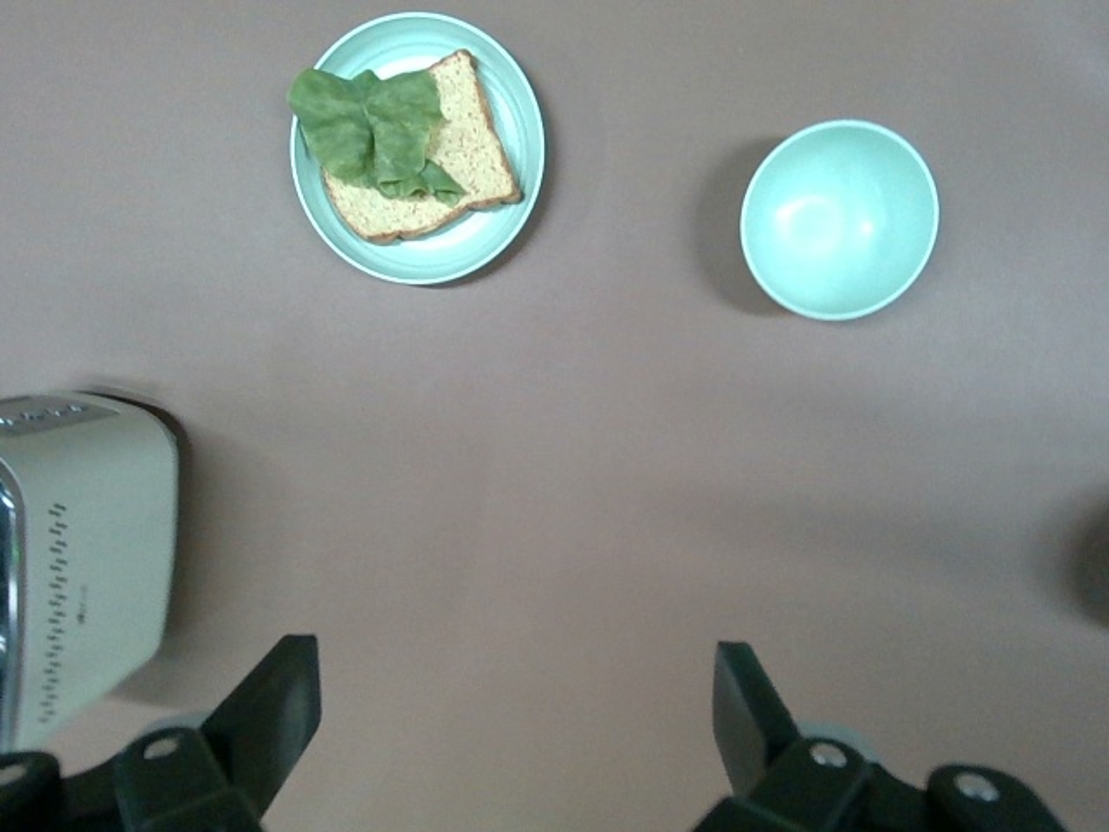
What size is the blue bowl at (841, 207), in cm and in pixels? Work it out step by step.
True span ≈ 13.5 cm
Opposite edges: (772, 152), (907, 287)
Span in pixels = √((907 − 772)² + (287 − 152)²) = 191 px
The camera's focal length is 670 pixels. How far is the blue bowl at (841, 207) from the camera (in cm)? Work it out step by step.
Depth = focal length × true span ÷ span in pixels = 670 × 13.5 ÷ 191 = 47.4 cm
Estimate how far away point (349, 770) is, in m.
0.618
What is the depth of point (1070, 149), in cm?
49.6
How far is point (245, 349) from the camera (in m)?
0.567
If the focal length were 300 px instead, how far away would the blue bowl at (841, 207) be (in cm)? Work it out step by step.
Depth = focal length × true span ÷ span in pixels = 300 × 13.5 ÷ 191 = 21.2 cm
